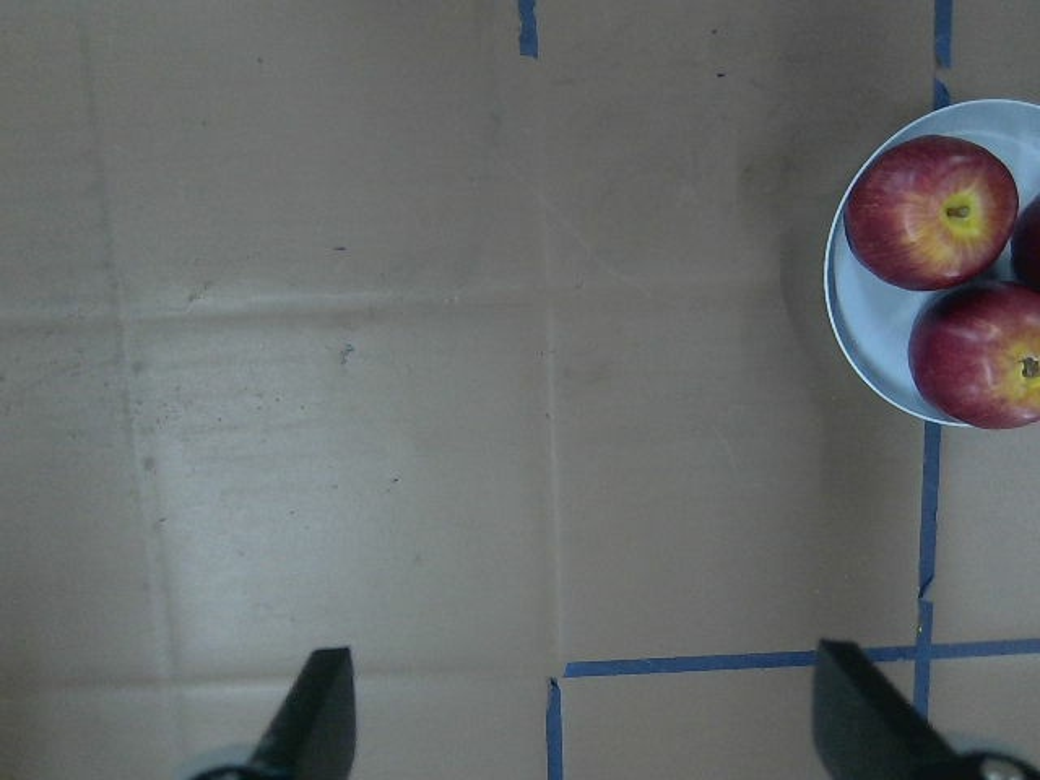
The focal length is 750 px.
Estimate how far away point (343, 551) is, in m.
0.466
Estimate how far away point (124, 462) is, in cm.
45.6
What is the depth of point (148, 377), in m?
0.449
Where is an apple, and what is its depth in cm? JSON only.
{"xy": [933, 207], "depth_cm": 36.8}
